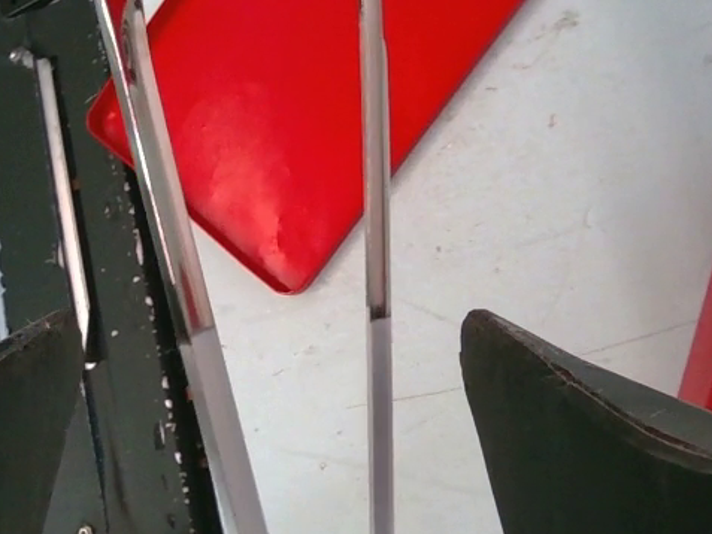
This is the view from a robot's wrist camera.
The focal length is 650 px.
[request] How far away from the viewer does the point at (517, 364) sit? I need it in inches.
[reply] approx. 4.7 inches
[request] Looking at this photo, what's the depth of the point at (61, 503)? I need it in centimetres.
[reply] approx. 40.3 centimetres
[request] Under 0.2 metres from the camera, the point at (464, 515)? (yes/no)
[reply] no
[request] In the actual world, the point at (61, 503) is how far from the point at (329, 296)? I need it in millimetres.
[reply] approx. 225 millimetres
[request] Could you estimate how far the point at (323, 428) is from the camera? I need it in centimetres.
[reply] approx. 37.1 centimetres
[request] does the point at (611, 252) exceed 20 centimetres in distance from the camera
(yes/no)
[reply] yes
